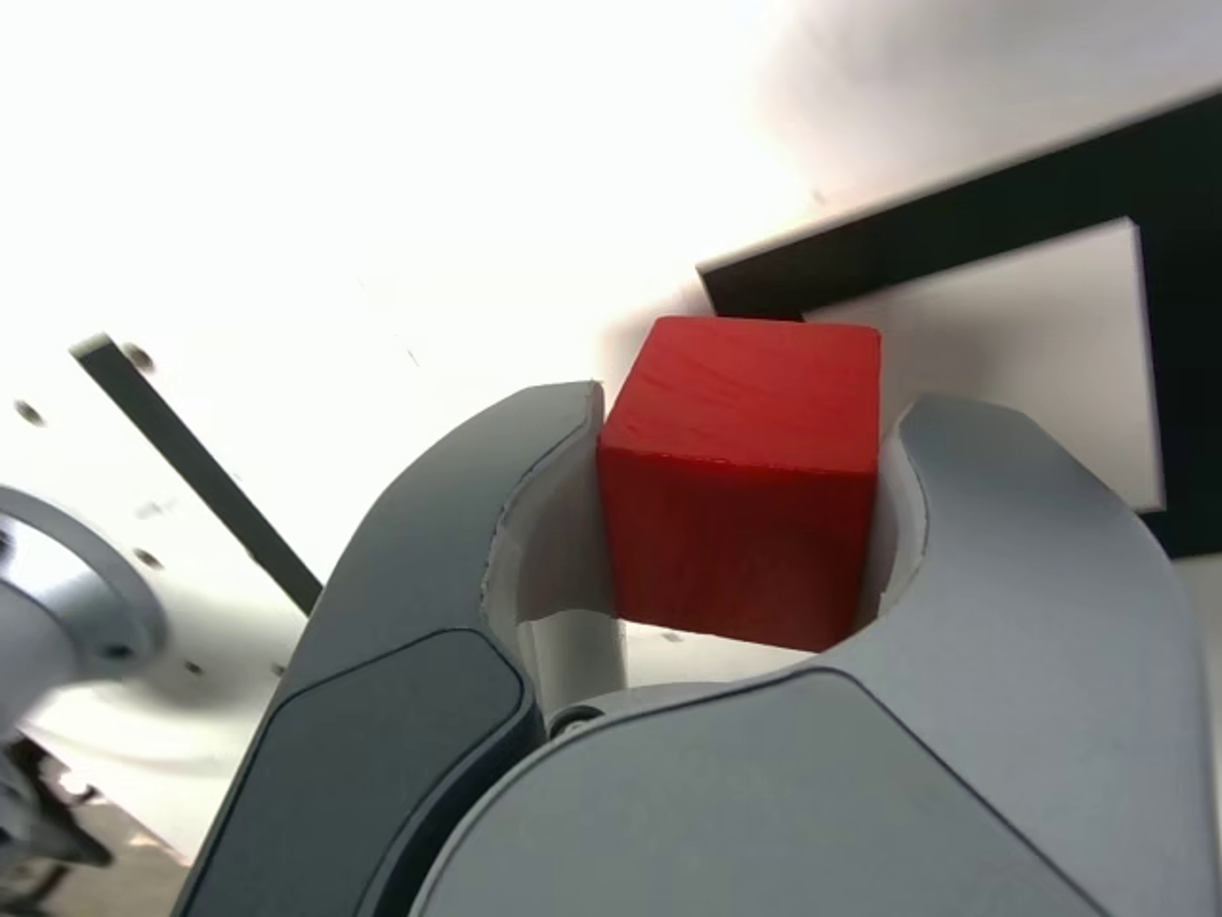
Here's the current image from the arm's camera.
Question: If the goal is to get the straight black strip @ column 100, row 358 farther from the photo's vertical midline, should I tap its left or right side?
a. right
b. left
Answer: a

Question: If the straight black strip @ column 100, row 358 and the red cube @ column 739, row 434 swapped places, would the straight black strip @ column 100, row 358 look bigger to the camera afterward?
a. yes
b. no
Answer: a

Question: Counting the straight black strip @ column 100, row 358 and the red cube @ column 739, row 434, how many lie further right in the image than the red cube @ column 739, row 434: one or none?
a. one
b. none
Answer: b

